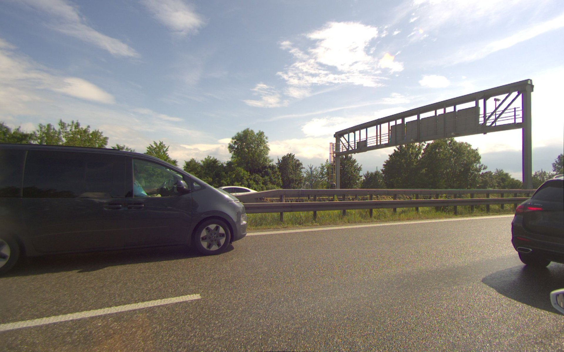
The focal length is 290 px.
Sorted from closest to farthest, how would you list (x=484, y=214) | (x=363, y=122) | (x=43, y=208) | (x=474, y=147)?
(x=43, y=208), (x=484, y=214), (x=363, y=122), (x=474, y=147)

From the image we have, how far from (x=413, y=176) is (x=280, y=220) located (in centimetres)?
4240

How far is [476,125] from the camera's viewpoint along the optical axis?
21105 millimetres

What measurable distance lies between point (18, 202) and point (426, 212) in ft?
42.2

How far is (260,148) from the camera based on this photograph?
36569 mm

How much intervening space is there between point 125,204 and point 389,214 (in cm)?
950

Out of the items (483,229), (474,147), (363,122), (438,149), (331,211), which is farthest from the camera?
(474,147)

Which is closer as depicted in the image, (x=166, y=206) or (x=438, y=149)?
(x=166, y=206)

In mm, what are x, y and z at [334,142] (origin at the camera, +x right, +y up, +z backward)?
(6418, 4322, -36678)

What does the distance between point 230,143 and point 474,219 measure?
99.4ft

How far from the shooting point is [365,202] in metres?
11.2

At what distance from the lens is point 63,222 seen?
4593mm

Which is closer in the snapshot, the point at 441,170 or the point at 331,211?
the point at 331,211

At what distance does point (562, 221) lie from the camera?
13.8 ft

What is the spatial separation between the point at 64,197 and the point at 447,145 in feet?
185

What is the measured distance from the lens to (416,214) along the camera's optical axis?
1193 centimetres

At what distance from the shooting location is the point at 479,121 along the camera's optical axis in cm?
2085

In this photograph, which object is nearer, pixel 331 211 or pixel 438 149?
pixel 331 211

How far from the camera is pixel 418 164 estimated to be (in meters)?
47.2

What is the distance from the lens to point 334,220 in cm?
1005

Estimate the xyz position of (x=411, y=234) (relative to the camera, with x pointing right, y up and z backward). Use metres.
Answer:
(3.41, -1.46, -7.74)

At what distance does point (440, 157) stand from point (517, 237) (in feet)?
159

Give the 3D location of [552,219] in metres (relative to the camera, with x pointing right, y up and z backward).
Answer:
(3.87, -0.58, -4.17)
